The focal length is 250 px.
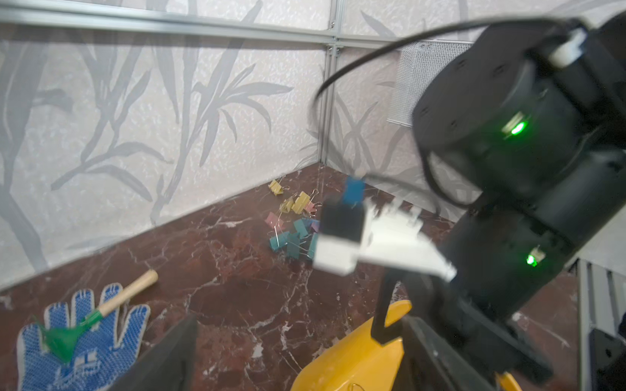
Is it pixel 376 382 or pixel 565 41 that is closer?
pixel 565 41

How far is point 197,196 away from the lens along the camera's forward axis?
2.165ft

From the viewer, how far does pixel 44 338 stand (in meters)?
0.335

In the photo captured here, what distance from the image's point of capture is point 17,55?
34.7 centimetres

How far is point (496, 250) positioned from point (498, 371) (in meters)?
0.062

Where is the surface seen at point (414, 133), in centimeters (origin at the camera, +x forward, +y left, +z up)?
(15.3, -5.9, 3.4)

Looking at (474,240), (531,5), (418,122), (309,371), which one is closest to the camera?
(418,122)

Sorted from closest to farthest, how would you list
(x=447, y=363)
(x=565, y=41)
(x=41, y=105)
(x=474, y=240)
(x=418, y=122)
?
1. (x=447, y=363)
2. (x=565, y=41)
3. (x=418, y=122)
4. (x=474, y=240)
5. (x=41, y=105)

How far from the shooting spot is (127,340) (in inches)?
13.84

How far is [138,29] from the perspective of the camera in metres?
0.419

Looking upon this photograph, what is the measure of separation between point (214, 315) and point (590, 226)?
431mm

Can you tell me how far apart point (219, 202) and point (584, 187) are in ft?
2.127

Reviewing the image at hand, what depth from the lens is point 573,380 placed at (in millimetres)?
383

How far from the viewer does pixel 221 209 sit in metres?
0.637

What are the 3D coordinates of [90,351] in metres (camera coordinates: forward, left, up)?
(0.331, 0.300, -0.196)

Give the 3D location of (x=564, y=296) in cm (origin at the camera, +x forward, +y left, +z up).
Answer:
(51.0, -46.6, -17.4)

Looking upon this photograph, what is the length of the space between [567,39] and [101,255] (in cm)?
65.9

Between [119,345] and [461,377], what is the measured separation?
438 mm

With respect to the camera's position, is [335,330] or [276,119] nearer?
[335,330]

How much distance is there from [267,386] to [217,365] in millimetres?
73

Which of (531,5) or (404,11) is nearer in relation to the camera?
(531,5)

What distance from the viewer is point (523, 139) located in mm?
120

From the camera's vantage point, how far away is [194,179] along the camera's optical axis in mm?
637
